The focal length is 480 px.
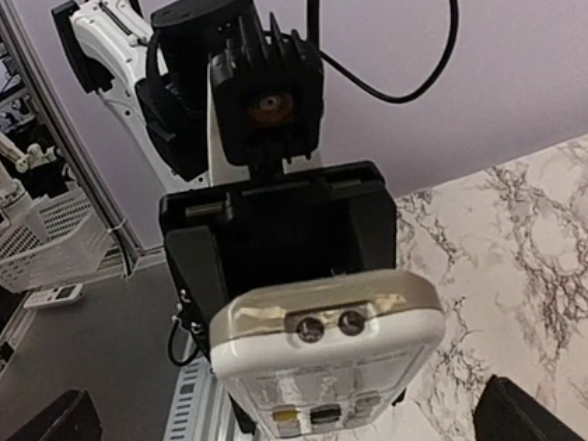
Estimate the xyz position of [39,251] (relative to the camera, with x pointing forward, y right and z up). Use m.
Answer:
(0.812, -0.470, -0.065)

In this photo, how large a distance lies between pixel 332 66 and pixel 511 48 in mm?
290

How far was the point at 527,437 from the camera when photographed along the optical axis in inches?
3.02

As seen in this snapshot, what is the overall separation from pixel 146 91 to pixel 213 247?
181 millimetres

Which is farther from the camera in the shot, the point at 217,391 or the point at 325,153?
the point at 325,153

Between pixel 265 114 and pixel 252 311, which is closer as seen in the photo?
pixel 252 311

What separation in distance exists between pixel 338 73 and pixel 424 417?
49.2 centimetres

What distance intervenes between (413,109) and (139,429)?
59.1 centimetres

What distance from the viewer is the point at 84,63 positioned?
46.6cm

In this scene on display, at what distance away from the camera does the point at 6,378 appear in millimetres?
678

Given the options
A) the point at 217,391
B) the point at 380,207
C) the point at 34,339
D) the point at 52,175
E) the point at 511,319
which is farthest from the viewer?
the point at 52,175

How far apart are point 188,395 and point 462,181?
1.612 feet

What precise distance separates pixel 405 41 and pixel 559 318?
1.460 feet

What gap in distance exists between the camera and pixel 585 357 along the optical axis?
0.387 meters

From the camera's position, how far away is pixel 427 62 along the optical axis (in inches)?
26.84

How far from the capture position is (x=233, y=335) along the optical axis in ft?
0.297

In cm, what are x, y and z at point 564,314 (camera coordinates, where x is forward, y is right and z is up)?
(43.7, 27.7, -10.1)

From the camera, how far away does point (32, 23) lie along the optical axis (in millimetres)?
650

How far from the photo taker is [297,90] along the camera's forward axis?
0.152 metres

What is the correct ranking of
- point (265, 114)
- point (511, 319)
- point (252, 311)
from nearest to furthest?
1. point (252, 311)
2. point (265, 114)
3. point (511, 319)

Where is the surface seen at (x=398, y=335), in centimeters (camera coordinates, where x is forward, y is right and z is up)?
(9.0, 2.0, -2.2)

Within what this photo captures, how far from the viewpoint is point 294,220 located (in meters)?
0.197
